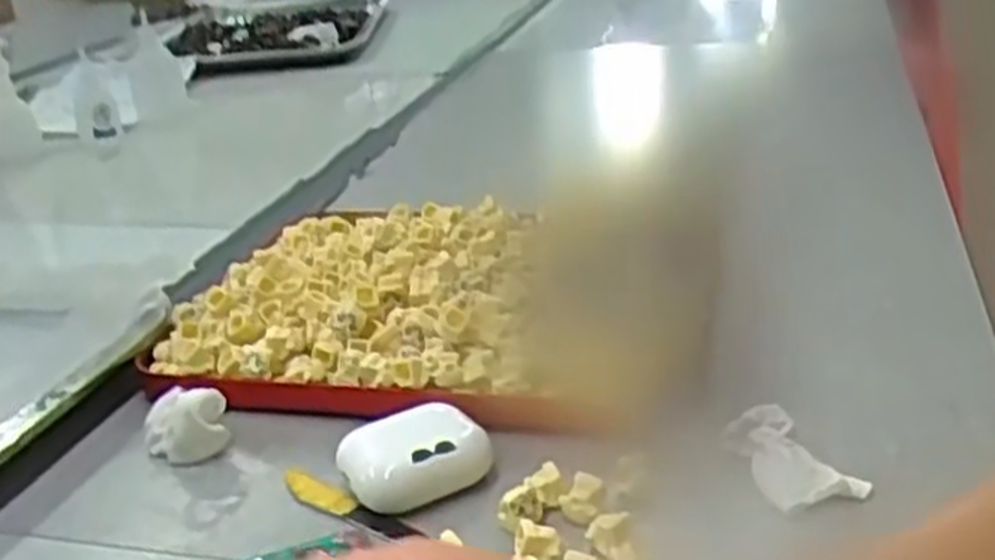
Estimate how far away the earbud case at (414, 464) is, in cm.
38.6
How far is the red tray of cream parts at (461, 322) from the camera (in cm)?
52.8
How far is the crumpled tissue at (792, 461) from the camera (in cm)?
37.3
